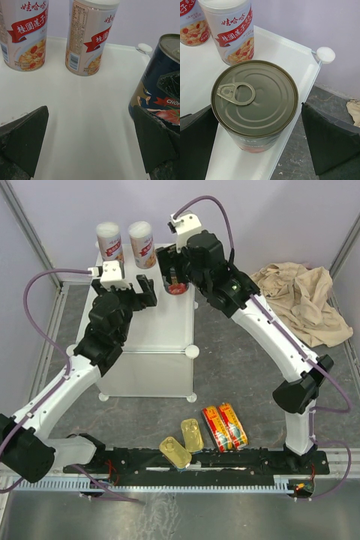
Please tell me the depth of the dark can at 254,99 as seen from the camera.
Answer: From the viewpoint of this photo, the dark can at 254,99 is 0.123m away.
Which side of the fingers is the dark can at 254,99 on, and how far over?
Answer: Taken left-right from the claw, the dark can at 254,99 is located 0.004m to the left.
